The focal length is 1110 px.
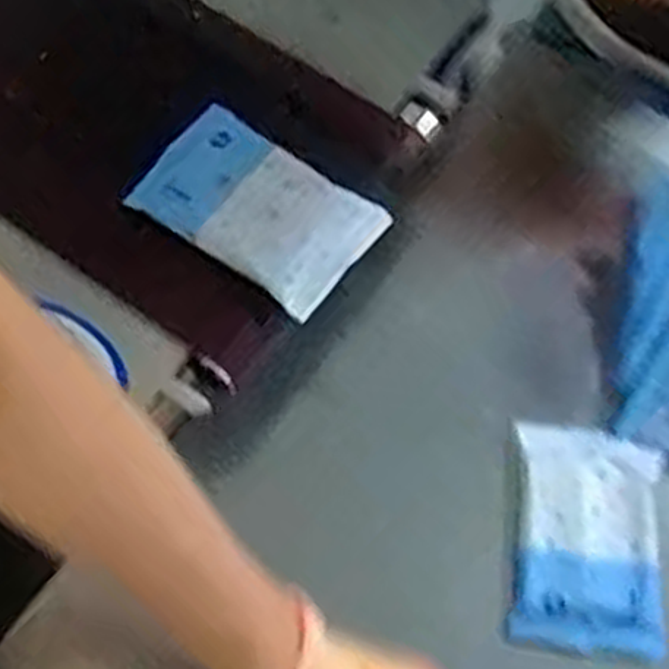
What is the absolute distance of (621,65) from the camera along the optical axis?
893 millimetres

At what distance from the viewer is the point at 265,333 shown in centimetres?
61.8

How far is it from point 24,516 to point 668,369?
0.436 meters

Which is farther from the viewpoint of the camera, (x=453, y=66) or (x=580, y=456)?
(x=453, y=66)

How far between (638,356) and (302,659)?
34.6cm

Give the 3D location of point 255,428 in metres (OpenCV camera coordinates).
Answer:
(-0.044, 0.052, 0.612)

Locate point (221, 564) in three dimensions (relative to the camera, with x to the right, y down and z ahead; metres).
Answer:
(-0.046, 0.094, 0.446)

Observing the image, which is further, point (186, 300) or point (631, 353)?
point (631, 353)

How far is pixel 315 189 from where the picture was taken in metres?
0.644

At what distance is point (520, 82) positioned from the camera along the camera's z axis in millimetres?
882

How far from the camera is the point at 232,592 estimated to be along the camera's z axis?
0.447 metres

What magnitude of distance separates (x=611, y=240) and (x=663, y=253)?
0.044 meters

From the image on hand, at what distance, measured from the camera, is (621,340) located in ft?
2.423

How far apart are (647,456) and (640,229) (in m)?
0.161

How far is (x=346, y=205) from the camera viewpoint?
643 millimetres

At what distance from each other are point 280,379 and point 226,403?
3.3 cm

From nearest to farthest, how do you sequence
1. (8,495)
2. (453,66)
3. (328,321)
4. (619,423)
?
(8,495), (328,321), (619,423), (453,66)

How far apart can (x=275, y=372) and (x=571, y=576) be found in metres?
0.210

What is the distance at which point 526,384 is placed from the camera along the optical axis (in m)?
0.735

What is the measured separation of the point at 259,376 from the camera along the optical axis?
615mm

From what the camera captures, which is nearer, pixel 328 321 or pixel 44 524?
pixel 44 524

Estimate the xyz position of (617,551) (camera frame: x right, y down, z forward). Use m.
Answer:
(0.163, 0.127, 0.658)

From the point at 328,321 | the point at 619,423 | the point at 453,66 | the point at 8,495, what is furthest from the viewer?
the point at 453,66
